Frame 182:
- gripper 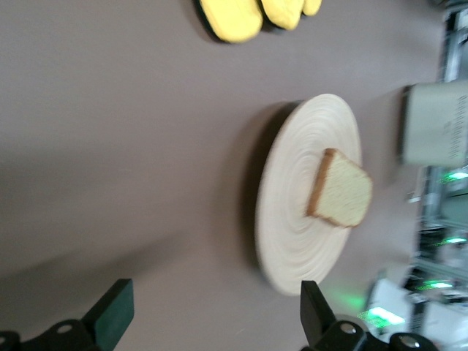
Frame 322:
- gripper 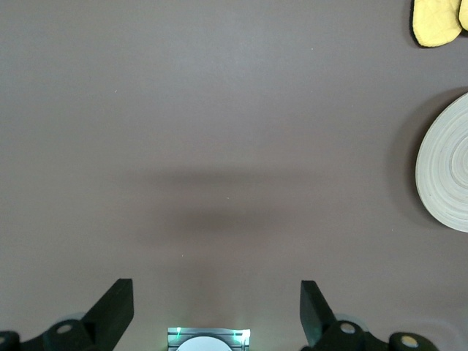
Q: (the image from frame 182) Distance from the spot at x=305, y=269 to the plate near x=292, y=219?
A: That's roughly 11.0 centimeters.
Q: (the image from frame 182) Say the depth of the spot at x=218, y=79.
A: Looks like 29.6 centimeters.
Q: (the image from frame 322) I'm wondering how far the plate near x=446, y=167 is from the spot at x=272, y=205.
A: Close to 35.2 centimeters.
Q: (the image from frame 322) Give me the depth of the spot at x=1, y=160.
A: Depth: 55.7 centimeters.
